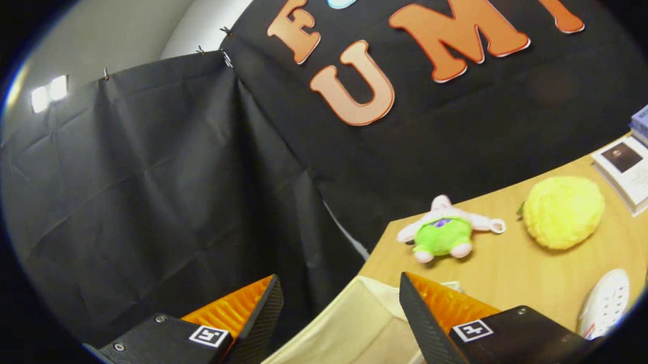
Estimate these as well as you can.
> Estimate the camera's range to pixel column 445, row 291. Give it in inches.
4.2in.
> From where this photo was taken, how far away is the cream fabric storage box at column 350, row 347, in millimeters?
310mm.
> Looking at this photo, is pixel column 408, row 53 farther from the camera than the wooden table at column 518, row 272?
Yes.
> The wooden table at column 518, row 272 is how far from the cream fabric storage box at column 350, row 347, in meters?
0.333m.
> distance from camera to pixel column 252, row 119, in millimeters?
1017mm.
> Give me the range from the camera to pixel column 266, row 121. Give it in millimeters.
1035mm.
